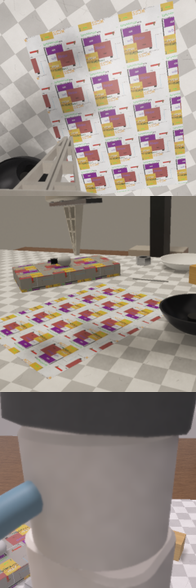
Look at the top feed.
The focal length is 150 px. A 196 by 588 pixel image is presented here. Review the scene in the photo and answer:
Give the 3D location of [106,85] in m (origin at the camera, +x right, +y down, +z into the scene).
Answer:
(0.014, -0.020, 0.228)

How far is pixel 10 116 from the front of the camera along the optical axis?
0.249 meters

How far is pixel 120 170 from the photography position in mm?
269

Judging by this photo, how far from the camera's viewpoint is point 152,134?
0.247 m

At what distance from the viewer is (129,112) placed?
238 millimetres

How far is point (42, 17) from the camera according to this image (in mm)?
207

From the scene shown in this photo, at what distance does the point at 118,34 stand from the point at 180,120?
0.543 feet

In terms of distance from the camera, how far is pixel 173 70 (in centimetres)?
21.8

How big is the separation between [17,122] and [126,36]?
0.724ft

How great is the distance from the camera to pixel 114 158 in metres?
0.262

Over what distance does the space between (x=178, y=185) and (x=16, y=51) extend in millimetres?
357

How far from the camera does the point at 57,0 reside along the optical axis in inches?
7.89

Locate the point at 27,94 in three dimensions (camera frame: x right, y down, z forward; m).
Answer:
(-0.112, -0.005, 0.237)

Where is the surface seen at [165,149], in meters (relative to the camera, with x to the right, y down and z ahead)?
(0.114, 0.088, 0.254)

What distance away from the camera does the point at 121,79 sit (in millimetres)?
225

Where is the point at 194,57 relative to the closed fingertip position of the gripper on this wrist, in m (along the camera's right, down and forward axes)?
(0.162, -0.091, 0.089)

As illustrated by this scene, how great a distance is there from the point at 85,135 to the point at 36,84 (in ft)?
0.374

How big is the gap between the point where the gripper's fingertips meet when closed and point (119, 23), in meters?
0.167

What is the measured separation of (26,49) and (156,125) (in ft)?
0.762

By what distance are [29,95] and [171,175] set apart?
28.2 centimetres
